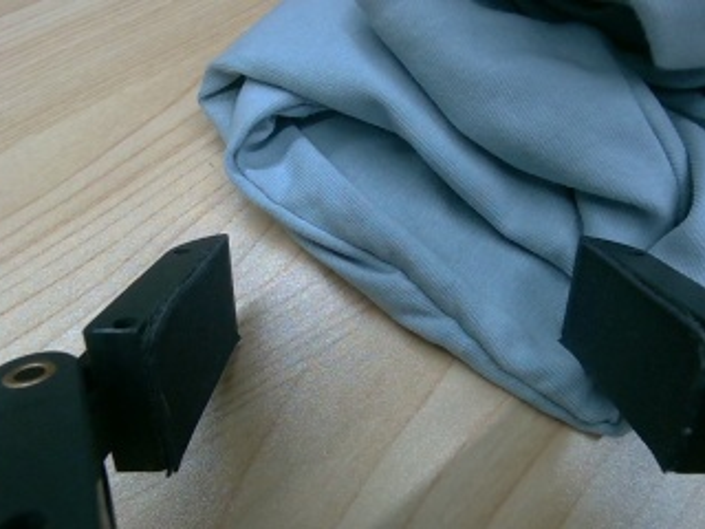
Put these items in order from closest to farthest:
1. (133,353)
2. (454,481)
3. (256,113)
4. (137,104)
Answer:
(133,353) < (454,481) < (256,113) < (137,104)

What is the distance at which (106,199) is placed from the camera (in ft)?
0.400

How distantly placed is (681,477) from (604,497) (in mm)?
16

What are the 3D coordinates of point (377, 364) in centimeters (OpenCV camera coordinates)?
(0.5, 2.1, 10.1)

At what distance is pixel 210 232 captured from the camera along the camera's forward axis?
117 mm

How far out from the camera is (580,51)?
99mm

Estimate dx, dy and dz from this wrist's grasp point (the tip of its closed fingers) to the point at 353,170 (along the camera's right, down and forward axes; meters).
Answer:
(-0.012, -0.025, 0.004)

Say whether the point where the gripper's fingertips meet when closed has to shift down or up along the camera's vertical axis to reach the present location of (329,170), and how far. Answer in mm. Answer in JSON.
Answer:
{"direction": "up", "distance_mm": 23}

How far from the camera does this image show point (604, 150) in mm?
95

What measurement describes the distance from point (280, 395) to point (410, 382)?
2.7cm

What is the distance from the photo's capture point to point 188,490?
0.091m

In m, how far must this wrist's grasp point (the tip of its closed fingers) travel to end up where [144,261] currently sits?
0.062

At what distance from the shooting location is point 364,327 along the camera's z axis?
105 mm

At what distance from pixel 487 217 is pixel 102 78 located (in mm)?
118

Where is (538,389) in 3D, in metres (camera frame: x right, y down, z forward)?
(0.037, 0.025, 0.094)

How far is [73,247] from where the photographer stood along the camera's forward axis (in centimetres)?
11.5

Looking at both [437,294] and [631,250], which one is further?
[437,294]

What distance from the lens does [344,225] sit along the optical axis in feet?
0.347

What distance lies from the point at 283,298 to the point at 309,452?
0.034m

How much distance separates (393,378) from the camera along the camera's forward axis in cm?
10.0

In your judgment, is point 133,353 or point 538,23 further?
point 538,23

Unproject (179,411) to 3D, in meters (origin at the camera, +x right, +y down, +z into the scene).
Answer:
(-0.025, 0.021, 0.070)

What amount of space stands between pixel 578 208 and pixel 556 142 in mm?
16

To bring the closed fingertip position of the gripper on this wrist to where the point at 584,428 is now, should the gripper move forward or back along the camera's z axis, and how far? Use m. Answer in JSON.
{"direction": "back", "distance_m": 0.019}

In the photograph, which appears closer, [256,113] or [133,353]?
[133,353]

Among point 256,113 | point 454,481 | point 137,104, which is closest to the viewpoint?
point 454,481
